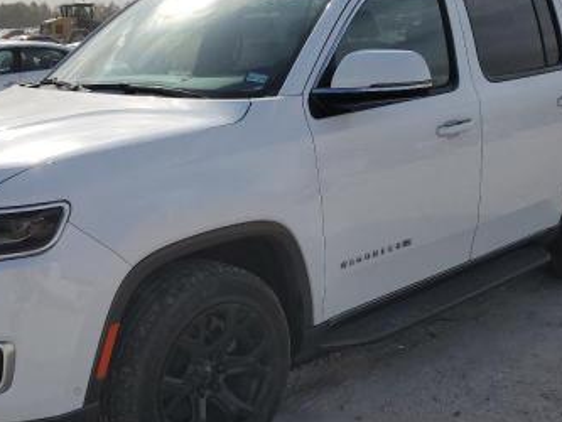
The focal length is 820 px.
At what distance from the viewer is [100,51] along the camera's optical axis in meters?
4.22

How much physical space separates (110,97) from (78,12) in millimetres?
45465

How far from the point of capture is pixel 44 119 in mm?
3138

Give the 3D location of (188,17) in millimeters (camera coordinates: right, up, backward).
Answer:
(-442, 912, -3916)

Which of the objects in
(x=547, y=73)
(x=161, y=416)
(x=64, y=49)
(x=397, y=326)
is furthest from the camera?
(x=64, y=49)

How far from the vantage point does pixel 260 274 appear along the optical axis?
3.35 metres

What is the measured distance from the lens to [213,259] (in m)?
3.18

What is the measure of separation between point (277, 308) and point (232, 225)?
44cm

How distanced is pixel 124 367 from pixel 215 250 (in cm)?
62

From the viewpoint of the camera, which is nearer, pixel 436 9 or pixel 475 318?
pixel 436 9

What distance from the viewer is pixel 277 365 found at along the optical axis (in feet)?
10.7

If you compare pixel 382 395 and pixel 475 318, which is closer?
pixel 382 395

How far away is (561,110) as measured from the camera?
4732mm

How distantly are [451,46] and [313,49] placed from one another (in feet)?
3.17

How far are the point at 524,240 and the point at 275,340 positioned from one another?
2.03 meters

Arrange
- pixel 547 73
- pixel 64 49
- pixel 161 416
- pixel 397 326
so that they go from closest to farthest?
pixel 161 416 < pixel 397 326 < pixel 547 73 < pixel 64 49

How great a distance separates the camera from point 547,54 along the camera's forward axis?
4.75 metres

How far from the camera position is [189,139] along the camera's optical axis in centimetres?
288

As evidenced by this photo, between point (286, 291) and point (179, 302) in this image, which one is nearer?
point (179, 302)

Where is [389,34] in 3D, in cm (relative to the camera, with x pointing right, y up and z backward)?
(48, 79, -377)

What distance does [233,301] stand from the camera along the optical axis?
9.88 ft

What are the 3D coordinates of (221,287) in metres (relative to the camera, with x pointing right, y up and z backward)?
(-0.21, -0.28, -2.96)

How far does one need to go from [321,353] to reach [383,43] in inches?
55.1
